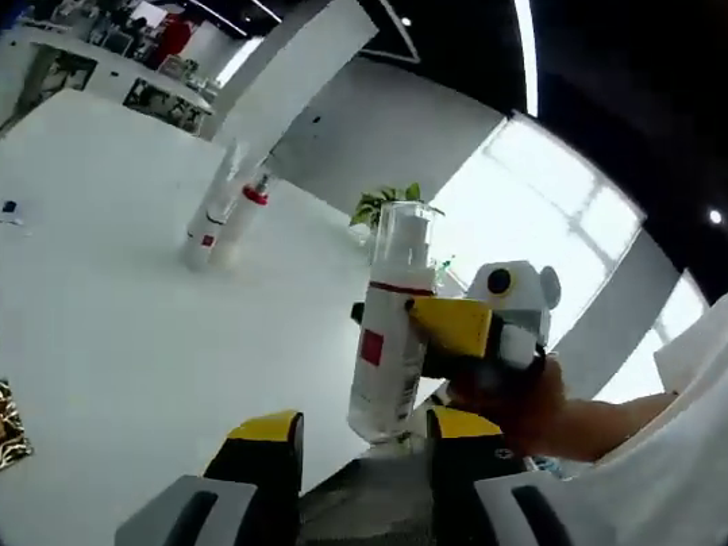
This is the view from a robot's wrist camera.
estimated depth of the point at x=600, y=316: 1.81 m
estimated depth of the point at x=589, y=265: 1.94 m
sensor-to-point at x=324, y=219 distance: 1.22 m
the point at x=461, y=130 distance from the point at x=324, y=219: 2.14 m
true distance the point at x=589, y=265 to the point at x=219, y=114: 3.69 m
